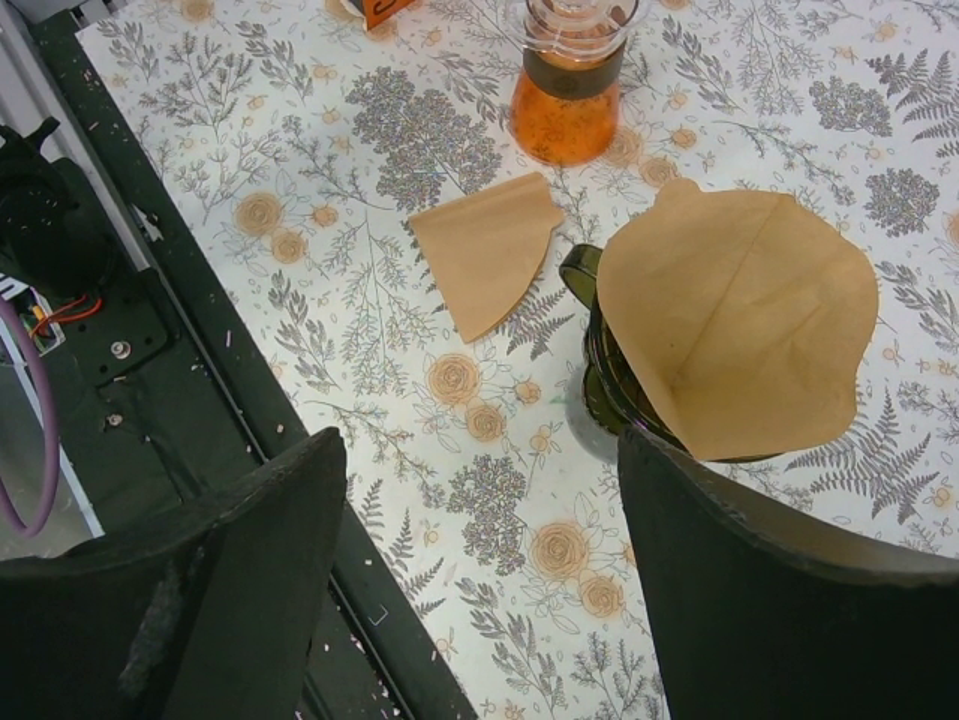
Q: Which is closest to the camera between the floral-patterned table cover and the brown paper coffee filter seen at (740,306)?
A: The brown paper coffee filter
Q: dist the brown paper coffee filter seen at (740,306) to the floral-patterned table cover seen at (297,131)?
A: 40.6 centimetres
Q: Grasp planning: width of the brown paper coffee filter seen at (740,306)?
A: 9.7 centimetres
